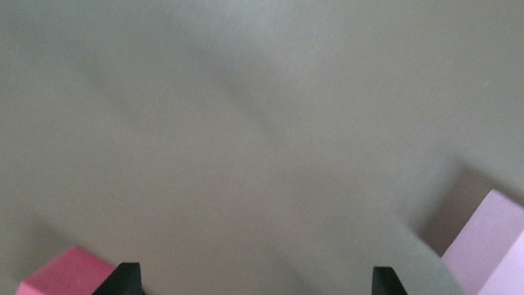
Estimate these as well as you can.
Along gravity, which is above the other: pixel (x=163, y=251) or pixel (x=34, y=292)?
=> It's pixel (x=34, y=292).
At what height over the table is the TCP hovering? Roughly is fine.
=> I'd estimate 13 centimetres.
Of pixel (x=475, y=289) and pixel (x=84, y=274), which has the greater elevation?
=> Pixel (x=475, y=289) is higher.
